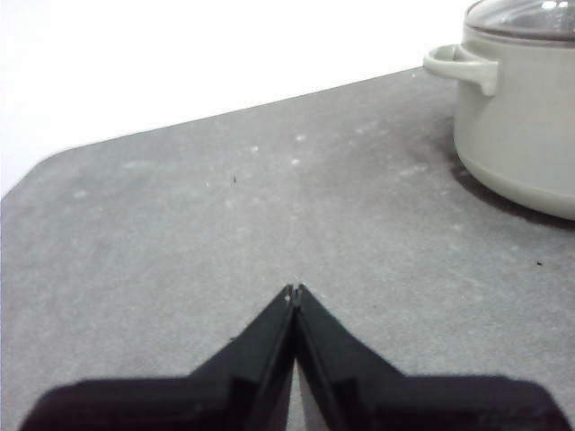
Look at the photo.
[INFO] sideways and up-down gripper shift to the pot at (x=512, y=65): right: 0.150 m / up: 0.070 m
[INFO] fingertip approach offset of the pot at (x=512, y=65): 0.184 m
[INFO] the lid at (x=544, y=20) distance from lens: 0.372 m
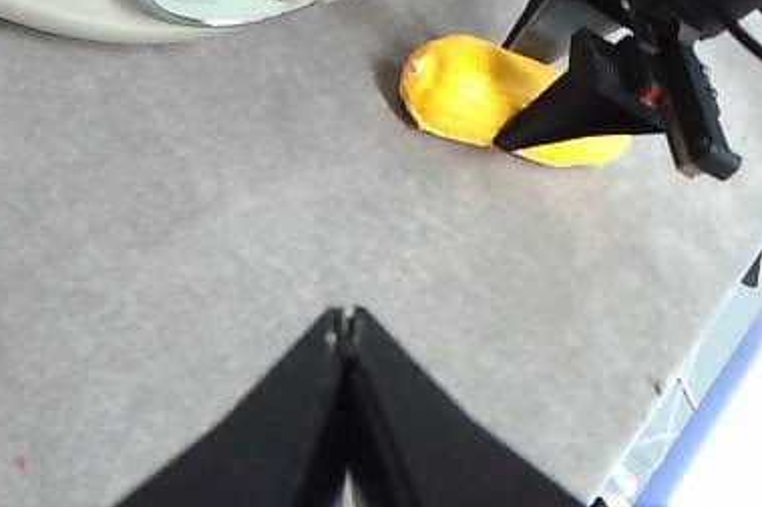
[INFO] fingertip approach offset of the corn at (x=465, y=83): 0.259 m
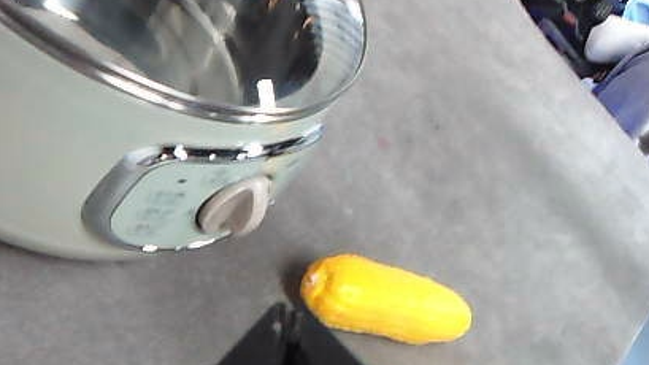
[INFO] fingertip approach offset of the pot at (x=88, y=26): 0.320 m
